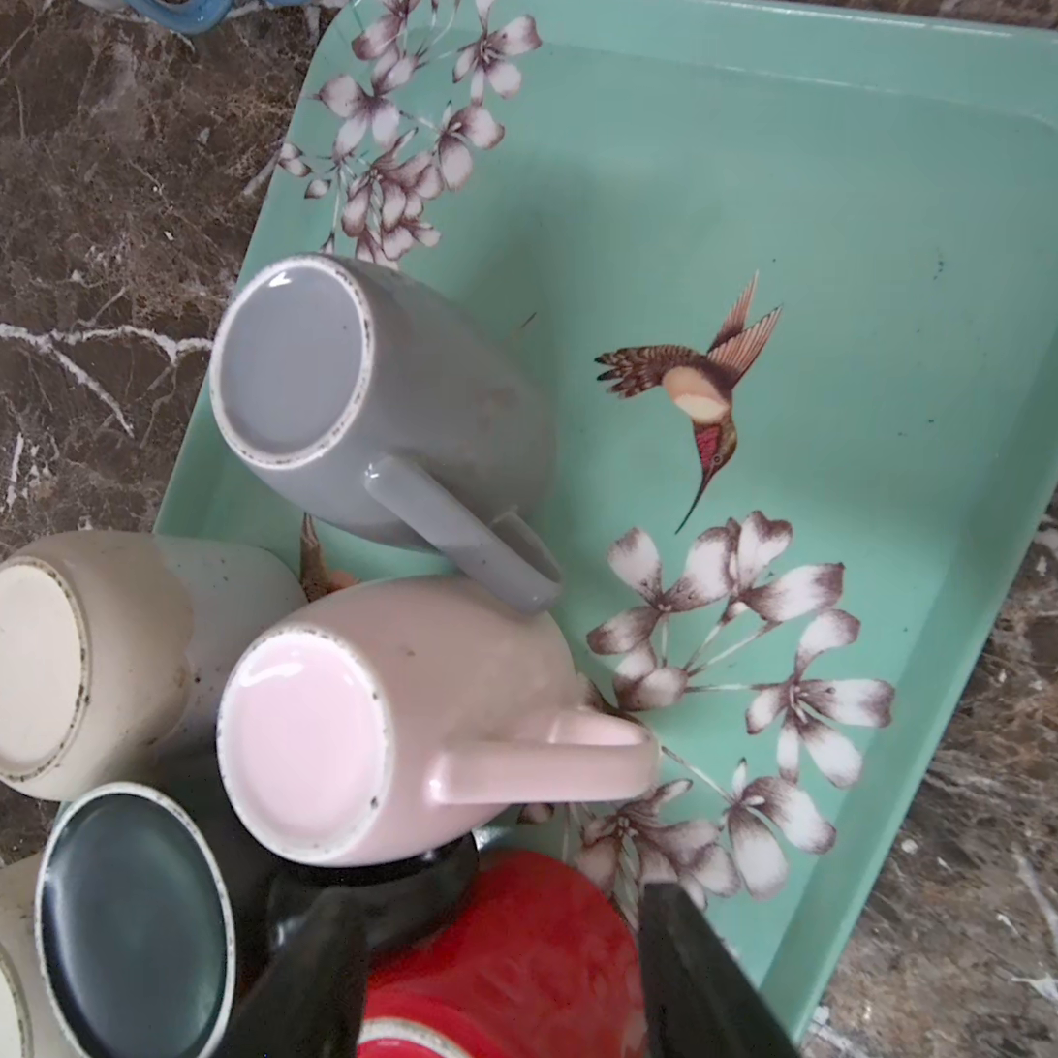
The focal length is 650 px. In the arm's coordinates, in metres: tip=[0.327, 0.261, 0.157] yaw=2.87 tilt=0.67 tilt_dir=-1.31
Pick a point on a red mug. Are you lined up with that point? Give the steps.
Red mug: pixel (500, 1046)
Where the gripper would land, going straight down: (631, 781)
Error right in the image ≈ -0.026 m
Error up in the image ≈ -0.053 m
Image right, in the arm's axes = (cos(yaw), sin(yaw)) = (cos(2.87), sin(2.87)) = (-0.963, 0.268)
Image up, in the arm's axes = (-sin(yaw), cos(yaw)) = (-0.268, -0.963)
Move = error right · image right + error up · image up = -0.026 · (-0.963, 0.268) + (-0.053) · (-0.268, -0.963) = (0.039, 0.044) m
Target = tip + move = (0.327, 0.261) + (0.039, 0.044) = (0.366, 0.305) m
Distance to move = √(0.039² + 0.044²) = 0.059 m
Lined up (within 0.02 m)? 0.059 ≥ 0.02, so no
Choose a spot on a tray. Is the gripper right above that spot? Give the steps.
Tray: pixel (933, 174)
Where the gripper would land, going straight down: (631, 781)
Error right in the image ≈ 0.089 m
Error up in the image ≈ 0.173 m
Image right, in the arm's axes = (cos(yaw), sin(yaw)) = (cos(2.87), sin(2.87)) = (-0.963, 0.268)
Image up, in the arm's axes = (-sin(yaw), cos(yaw)) = (-0.268, -0.963)
Move = error right · image right + error up · image up = 0.089 · (-0.963, 0.268) + 0.173 · (-0.268, -0.963) = (-0.132, -0.143) m
Target = tip + move = (0.327, 0.261) + (-0.132, -0.143) = (0.195, 0.118) m
Distance to move = √((-0.132)² + (-0.143)²) = 0.195 m
Lined up (within 0.02 m)? 0.195 ≥ 0.02, so no
